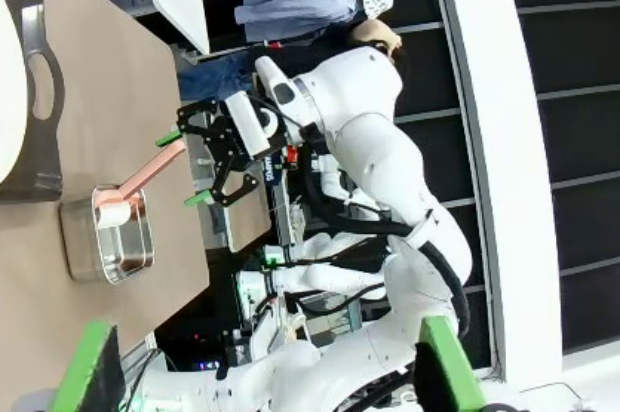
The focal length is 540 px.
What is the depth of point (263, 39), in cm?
300.7
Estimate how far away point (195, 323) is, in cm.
207.4
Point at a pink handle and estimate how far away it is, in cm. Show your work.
Location: (120, 194)
Opposite edges: (103, 203), (184, 146)
Span in pixels = √((184 − 103)² + (203 − 146)²) = 99 px
Physical span ≈ 12.9 cm
Distance = focal length × physical span / span in pixels = 540 × 12.9 / 99 = 70.4 cm
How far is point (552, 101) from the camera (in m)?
4.391
